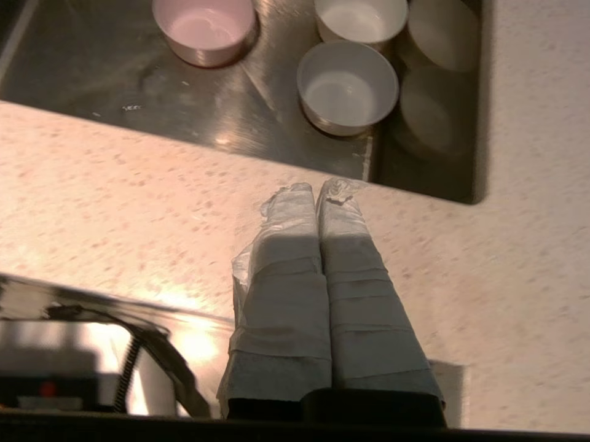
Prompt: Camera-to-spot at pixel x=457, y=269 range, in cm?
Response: The picture puts the spot at pixel x=457, y=269 at a depth of 24.4 cm.

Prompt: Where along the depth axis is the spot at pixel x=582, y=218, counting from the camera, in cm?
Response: The z-distance from the camera to the spot at pixel x=582, y=218 is 26.7 cm.

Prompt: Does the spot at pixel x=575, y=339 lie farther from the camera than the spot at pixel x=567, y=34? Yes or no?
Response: No

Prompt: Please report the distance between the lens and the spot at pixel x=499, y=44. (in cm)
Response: The z-distance from the camera to the spot at pixel x=499, y=44 is 29.9 cm.

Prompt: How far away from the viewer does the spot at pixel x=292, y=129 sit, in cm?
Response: The range from the camera to the spot at pixel x=292, y=129 is 48.3 cm.

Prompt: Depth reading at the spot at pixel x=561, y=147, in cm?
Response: The spot at pixel x=561, y=147 lies at roughly 28.1 cm from the camera.

